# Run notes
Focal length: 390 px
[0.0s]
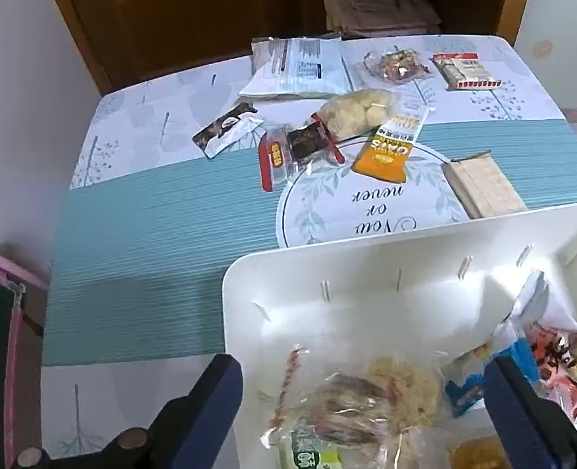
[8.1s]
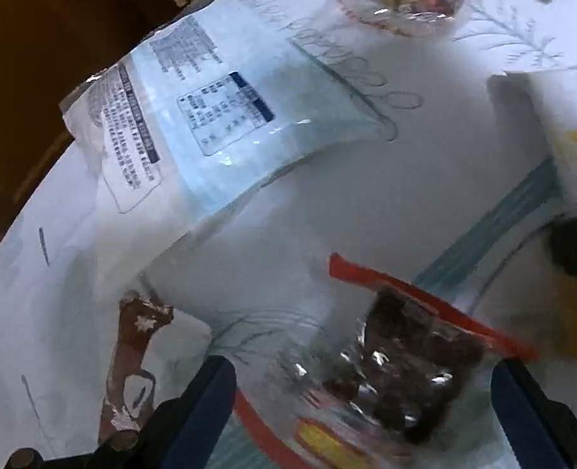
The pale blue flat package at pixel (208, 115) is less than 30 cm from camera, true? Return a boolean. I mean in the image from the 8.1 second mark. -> true
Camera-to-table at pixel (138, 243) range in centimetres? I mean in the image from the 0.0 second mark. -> 40.0 cm
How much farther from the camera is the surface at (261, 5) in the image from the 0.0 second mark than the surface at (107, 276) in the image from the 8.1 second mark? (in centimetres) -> 105.5 cm
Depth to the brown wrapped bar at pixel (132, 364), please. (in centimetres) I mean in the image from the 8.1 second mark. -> 14.7 cm
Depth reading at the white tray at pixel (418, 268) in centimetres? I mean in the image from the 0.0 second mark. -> 30.1 cm
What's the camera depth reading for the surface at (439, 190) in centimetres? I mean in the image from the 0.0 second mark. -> 37.4 cm
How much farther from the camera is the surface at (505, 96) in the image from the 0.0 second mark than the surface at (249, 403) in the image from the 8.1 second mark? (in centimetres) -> 29.7 cm
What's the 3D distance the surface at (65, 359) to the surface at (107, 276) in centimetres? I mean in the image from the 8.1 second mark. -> 7.8 cm
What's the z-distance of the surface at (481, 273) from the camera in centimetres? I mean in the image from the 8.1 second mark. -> 12.9 cm
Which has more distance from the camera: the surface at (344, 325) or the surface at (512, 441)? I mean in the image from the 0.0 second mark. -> the surface at (344, 325)
